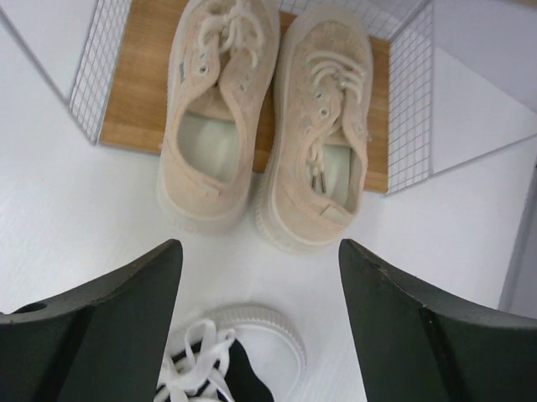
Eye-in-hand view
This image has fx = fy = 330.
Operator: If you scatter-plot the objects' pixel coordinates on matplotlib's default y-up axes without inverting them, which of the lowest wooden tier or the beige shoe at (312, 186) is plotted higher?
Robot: The beige shoe.
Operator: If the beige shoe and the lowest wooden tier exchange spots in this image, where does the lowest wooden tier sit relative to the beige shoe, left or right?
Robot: Right.
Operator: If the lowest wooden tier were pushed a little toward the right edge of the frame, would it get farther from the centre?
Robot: No.
